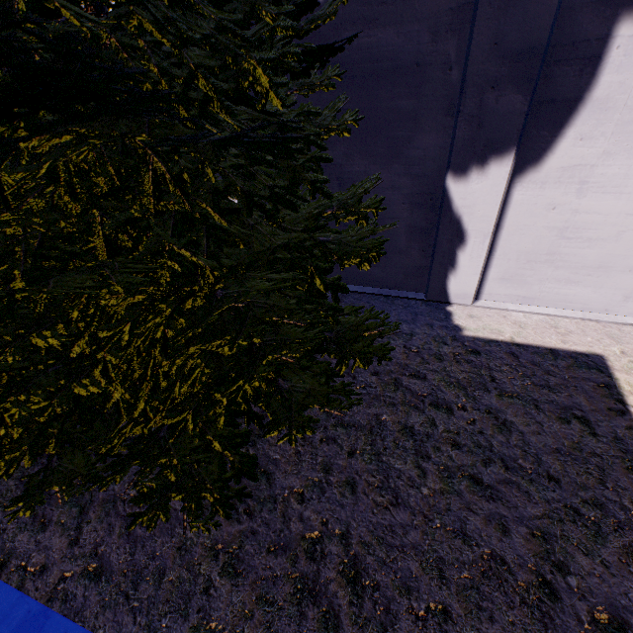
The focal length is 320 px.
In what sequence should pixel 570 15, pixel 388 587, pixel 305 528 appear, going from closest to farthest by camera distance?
pixel 388 587
pixel 305 528
pixel 570 15

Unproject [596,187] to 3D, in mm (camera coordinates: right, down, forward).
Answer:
(4433, -2041, 5004)

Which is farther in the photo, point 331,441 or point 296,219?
point 331,441

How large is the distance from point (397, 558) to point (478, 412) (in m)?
2.36

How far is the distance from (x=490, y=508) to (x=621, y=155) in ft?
17.6

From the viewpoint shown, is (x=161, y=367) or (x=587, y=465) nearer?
(x=161, y=367)

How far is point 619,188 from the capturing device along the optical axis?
4.93 m

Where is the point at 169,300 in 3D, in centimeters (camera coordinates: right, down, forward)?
(-135, -15, 290)

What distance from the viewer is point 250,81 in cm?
244

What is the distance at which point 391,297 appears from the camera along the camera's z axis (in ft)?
23.7

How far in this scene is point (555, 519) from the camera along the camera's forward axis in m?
3.65

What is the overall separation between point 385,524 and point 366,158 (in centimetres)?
573

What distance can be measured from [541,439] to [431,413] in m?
1.45

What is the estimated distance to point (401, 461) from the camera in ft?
14.1

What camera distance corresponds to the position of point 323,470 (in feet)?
14.1

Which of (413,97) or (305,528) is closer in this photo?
(305,528)

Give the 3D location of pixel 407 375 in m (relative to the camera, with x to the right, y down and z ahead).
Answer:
(1.57, 1.01, 5.45)

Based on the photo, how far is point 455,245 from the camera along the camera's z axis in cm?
605

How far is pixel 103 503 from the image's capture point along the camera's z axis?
416 cm

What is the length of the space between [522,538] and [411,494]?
1.22m

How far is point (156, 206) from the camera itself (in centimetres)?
305

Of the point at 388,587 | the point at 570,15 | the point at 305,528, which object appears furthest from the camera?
the point at 570,15

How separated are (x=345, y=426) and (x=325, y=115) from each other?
4402 millimetres
